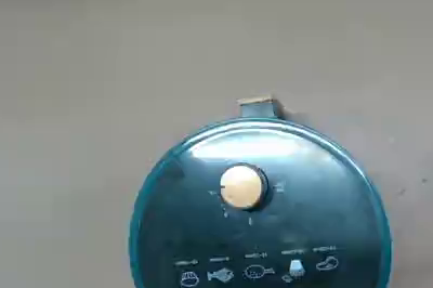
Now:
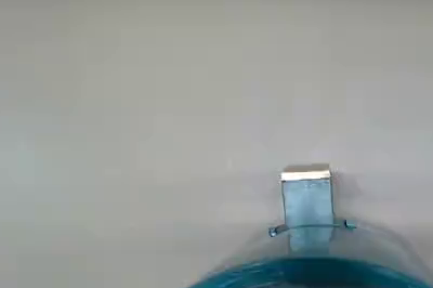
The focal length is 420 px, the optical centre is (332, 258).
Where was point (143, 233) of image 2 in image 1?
hidden
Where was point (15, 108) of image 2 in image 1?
[48, 86]
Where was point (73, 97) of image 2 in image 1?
[89, 74]
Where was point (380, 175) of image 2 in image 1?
[322, 111]
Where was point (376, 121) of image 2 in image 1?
[315, 70]
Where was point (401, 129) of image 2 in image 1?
[334, 74]
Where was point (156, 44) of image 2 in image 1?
[147, 28]
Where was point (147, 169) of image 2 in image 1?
[149, 123]
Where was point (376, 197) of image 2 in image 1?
[321, 127]
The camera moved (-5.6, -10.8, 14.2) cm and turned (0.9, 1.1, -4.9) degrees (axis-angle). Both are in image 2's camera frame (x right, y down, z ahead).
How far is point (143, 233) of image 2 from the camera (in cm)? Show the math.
In image 1: hidden, so can't triangulate
Depth by eye: about 43.8 cm
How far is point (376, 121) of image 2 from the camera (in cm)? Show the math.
In image 1: (315, 70)
Lens distortion: small
Without the rotation = (315, 70) rotated by (-0.9, -1.1, 4.9) degrees = (323, 77)
Parallax in x = 323 - 376 = -53 px
Pixels from centre = 323 - 332 = -9 px
Depth = (focal length * move right - pixels from centre * move ahead) / parallax = (420 * (-5.6) - (-9) * 14.2) / (-53) = (-2352 - (-127.8)) / (-53) = -2224.2 / (-53) = 42.0 cm
